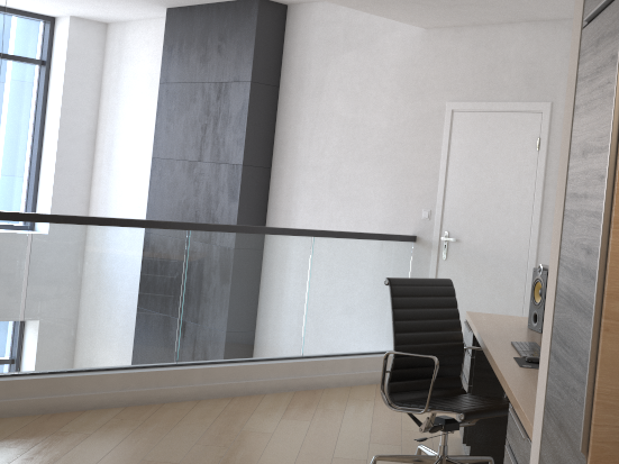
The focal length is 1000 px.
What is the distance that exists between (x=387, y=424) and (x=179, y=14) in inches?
204

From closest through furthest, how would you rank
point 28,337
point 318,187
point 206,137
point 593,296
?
1. point 593,296
2. point 28,337
3. point 318,187
4. point 206,137

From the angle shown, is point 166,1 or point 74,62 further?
point 74,62

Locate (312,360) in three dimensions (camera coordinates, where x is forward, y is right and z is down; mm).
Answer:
(6983, 28, 886)

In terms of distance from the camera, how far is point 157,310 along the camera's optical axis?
20.5 feet

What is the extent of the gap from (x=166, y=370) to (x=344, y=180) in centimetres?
267

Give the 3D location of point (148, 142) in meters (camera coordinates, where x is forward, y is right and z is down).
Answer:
(10.63, -1.67, -0.95)

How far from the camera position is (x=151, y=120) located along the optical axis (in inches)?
418

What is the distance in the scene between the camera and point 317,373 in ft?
22.9

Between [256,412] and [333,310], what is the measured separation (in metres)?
1.24

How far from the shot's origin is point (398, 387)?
4753 millimetres

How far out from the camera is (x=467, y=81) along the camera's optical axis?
7.26m

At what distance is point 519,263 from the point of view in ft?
22.4

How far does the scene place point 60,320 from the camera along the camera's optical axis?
5837 mm

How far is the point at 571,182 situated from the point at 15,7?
9.49m

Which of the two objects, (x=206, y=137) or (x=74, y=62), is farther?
(x=74, y=62)

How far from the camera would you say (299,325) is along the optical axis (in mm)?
6966

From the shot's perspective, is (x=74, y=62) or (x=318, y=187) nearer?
(x=318, y=187)

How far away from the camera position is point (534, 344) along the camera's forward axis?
4.59 m

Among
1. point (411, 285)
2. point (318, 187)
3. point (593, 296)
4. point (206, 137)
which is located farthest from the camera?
point (206, 137)

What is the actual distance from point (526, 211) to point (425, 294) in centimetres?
215

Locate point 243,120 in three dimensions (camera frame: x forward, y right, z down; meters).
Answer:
(8.83, -0.58, -0.98)

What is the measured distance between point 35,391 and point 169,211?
4.13m
